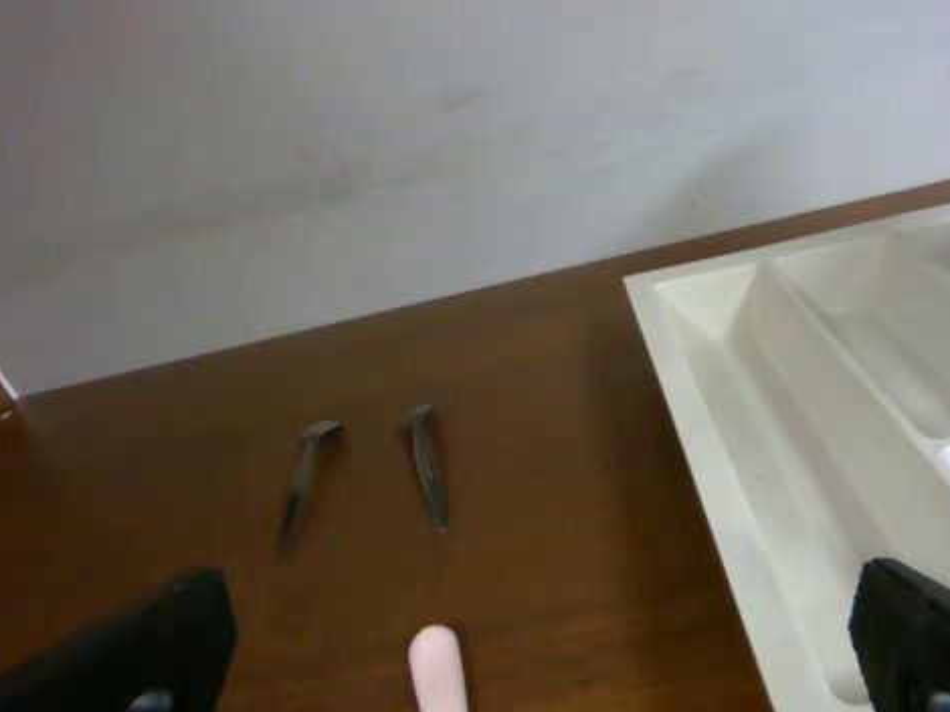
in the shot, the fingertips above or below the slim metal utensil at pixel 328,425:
Below
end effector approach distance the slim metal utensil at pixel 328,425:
33.1 centimetres
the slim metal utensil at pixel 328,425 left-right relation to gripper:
Left
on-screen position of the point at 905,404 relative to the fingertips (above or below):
Above
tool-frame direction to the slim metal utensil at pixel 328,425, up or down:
Down
